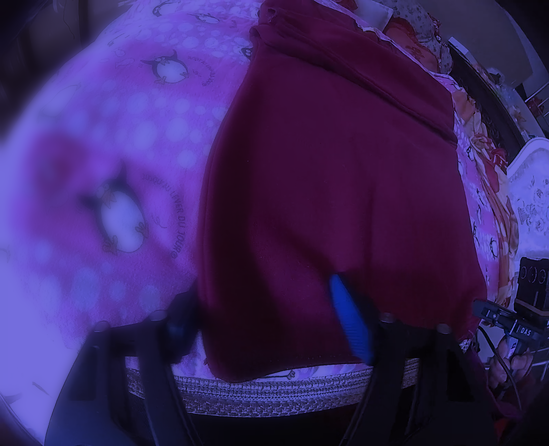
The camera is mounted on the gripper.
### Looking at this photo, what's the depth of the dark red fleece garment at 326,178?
6 inches.

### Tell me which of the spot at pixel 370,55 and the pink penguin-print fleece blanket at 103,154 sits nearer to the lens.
The pink penguin-print fleece blanket at 103,154.

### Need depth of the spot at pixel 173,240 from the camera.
4 inches.

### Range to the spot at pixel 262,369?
4 inches.

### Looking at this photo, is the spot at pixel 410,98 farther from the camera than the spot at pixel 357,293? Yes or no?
Yes.

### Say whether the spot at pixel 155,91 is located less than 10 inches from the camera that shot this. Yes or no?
Yes.

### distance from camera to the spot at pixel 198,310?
4 inches.

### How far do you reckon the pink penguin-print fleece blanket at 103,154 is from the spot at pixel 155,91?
3 inches.

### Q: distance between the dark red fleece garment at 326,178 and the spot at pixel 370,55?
10 inches.

